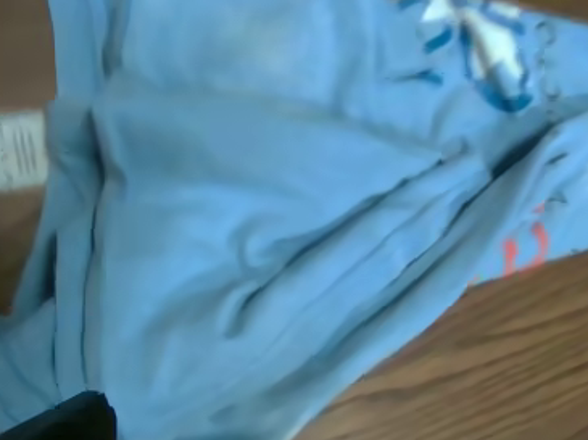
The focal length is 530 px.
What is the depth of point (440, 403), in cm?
25.7
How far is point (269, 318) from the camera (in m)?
0.19
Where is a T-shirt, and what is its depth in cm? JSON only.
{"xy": [250, 236], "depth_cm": 19.7}
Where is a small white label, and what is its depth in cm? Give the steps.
Position in the image: (15, 150)
Edges: (11, 112), (19, 190)
Size in pixels = sqrt((19 - 11)**2 + (190 - 112)**2) = 78 px
Physical size ~ 2.9 cm
Depth = focal length * physical size / size in pixels = 530 * 2.9 / 78 = 19.7 cm
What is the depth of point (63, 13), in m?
0.20
